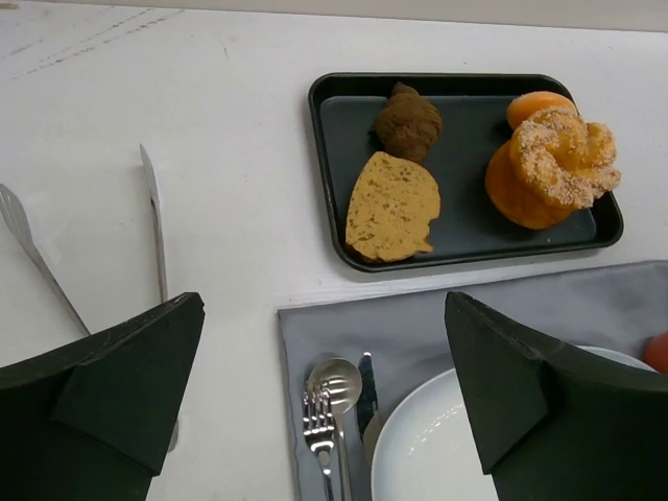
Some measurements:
Tap the orange ball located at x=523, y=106 on its side nearest the brown pastry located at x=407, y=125. Does it scoot right or left as the camera sees it?

right

If a bug swapped left and right in a detector, which object would it wrongly call the left one, the orange ball or the brown pastry?

the orange ball

